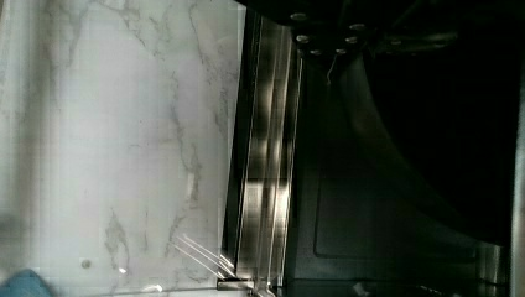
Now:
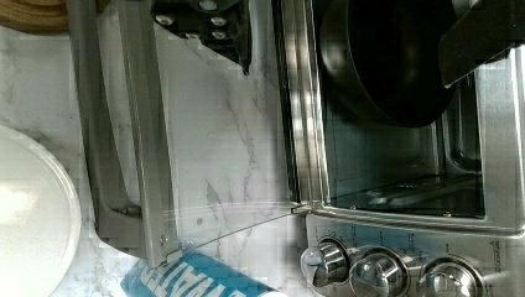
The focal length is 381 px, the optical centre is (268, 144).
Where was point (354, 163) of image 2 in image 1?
[349, 236]
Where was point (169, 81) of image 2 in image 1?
[88, 64]
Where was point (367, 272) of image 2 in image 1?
out of view
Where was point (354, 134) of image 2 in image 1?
[359, 192]
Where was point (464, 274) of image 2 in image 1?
out of view
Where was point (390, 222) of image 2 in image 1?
out of view
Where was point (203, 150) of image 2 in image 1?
[118, 166]
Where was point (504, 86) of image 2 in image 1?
out of view
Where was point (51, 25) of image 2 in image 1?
out of view
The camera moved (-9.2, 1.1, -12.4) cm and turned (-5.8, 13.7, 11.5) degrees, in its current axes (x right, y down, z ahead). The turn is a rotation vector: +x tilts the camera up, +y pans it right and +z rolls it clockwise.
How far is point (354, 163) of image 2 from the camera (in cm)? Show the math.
Match in image 1: (349, 236)
Lens distortion: small
Corrected for the turn = (349, 236) rotated by (5.8, -13.7, -11.5) degrees = (269, 186)
Disparity in x = 269 - 354 = -85 px
Pixels from centre = 269 - 268 = 1 px
Depth = (focal length * move right - pixels from centre * move ahead) / disparity = (381 * (-9.2) - 1 * (-12.4)) / (-85) = (-3505.2 - (-12.4)) / (-85) = -3492.8 / (-85) = 41.1 cm
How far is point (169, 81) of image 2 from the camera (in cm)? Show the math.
Match in image 1: (88, 64)
Lens distortion: small
Corrected for the turn = (88, 64) rotated by (5.8, -13.7, -11.5) degrees = (-67, 61)
Disparity in x = -67 - 169 = -236 px
Pixels from centre = -67 - 268 = -335 px
Depth = (focal length * move right - pixels from centre * move ahead) / disparity = (381 * (-9.2) - (-335) * (-12.4)) / (-236) = (-3505.2 - 4154) / (-236) = -7659.2 / (-236) = 32.5 cm
